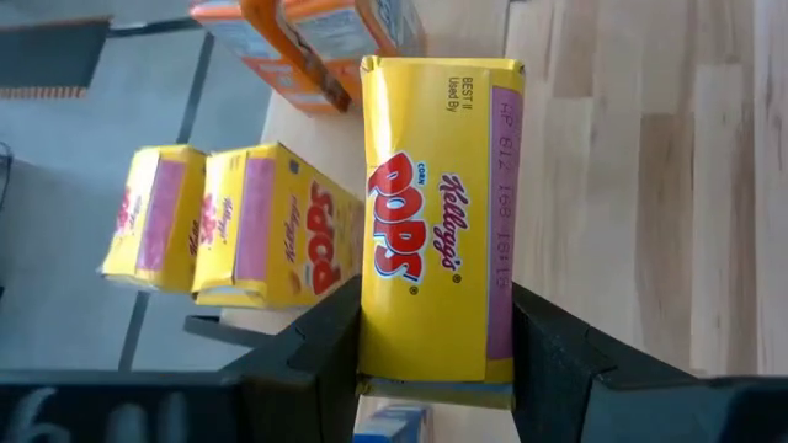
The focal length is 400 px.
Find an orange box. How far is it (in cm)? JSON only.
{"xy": [253, 31], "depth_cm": 22.5}
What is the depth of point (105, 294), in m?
1.759
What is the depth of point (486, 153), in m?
0.081
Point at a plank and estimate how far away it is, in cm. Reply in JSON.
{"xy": [767, 71], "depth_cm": 35.7}
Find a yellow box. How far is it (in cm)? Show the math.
Location: (441, 102)
Edges: (438, 381), (443, 60)
Apparent span = √((443 - 438)² + (381 - 60)²) = 321 px
Real span ≈ 6.5 cm
Depth = focal length × real span / apparent span = 400 × 6.5 / 321 = 8.1 cm
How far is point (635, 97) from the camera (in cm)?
39.0
